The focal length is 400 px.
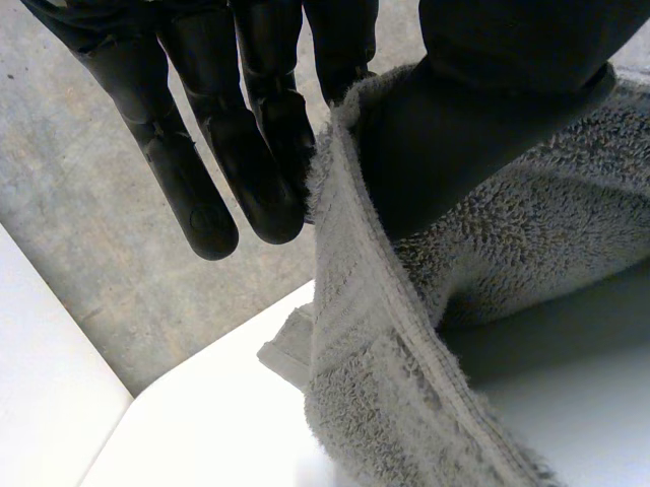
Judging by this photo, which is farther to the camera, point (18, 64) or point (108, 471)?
point (18, 64)

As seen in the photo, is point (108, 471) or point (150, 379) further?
point (150, 379)

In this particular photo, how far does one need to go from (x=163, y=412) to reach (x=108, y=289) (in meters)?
0.214

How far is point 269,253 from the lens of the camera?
0.626 m

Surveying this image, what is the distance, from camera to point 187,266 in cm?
60.6

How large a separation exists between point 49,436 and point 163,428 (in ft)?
0.365

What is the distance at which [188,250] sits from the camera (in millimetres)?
603

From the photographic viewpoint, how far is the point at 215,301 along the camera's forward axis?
618 mm

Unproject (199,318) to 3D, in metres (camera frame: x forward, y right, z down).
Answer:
(0.616, -0.196, 0.110)

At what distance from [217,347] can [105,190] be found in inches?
11.10

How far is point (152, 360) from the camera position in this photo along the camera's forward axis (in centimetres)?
61.0

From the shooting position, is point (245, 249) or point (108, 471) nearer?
point (108, 471)

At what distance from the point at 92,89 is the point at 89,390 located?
1.353ft

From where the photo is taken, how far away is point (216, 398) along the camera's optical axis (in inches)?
17.49

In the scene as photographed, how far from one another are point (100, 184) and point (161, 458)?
15.31 inches

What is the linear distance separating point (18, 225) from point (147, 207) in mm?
176

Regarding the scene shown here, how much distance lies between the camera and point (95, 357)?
569mm

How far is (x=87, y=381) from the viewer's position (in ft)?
1.709

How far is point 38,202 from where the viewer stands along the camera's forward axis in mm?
561

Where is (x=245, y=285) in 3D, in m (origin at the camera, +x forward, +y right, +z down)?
(0.624, -0.126, 0.061)

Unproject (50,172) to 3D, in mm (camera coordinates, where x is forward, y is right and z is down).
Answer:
(559, -390, -105)
